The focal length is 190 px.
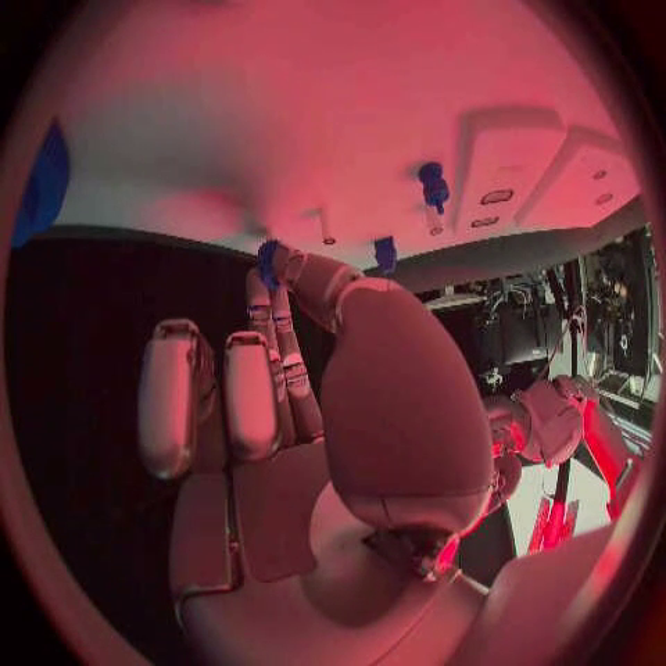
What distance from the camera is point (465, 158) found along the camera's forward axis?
0.061m

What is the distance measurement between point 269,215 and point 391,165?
7.4cm

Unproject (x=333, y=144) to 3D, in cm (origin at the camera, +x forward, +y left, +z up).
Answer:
(6.4, -0.2, 6.3)

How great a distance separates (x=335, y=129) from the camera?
0.185 ft

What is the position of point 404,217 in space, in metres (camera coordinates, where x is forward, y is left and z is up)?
(0.127, -0.059, 0.071)

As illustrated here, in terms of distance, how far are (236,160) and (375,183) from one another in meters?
0.072

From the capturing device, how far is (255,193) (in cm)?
8.3

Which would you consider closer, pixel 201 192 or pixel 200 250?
pixel 201 192

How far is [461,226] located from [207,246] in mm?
206

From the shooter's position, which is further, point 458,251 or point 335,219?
point 458,251

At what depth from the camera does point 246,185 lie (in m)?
0.076

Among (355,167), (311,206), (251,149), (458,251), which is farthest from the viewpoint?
(458,251)

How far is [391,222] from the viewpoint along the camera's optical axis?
0.135 metres

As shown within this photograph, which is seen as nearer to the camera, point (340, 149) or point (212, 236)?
point (340, 149)

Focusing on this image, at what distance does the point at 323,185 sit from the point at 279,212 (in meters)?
0.032

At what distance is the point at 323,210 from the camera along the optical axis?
0.111 meters

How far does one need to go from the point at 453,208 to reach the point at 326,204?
0.303 feet

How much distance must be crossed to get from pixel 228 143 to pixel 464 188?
12.2cm

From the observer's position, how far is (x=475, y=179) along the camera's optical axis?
71 mm

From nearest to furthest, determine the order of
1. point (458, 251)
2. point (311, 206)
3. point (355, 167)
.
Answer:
point (355, 167)
point (311, 206)
point (458, 251)

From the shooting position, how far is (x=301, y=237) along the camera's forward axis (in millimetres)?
141

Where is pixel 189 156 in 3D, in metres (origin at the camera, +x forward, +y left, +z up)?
(0.049, 0.055, 0.056)

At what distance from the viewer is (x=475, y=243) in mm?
178
